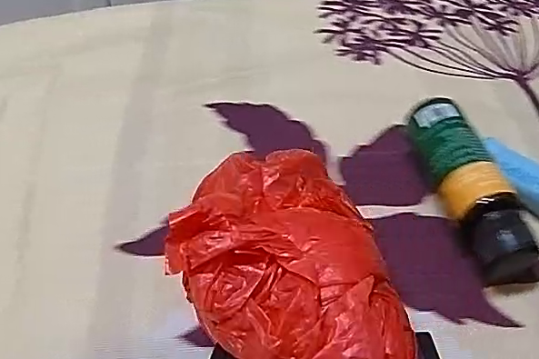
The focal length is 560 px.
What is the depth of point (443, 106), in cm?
19.3
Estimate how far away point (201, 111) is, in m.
0.23
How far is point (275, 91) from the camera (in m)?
0.24
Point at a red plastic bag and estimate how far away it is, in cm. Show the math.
Location: (285, 280)
Endpoints: (222, 345), (383, 260)
Size in the image = √((383 - 222)² + (345 - 260)²) = 182 px
Actual size ≈ 3.8 cm
Depth = focal length · actual size / size in the image = 560 · 3.8 / 182 = 11.7 cm
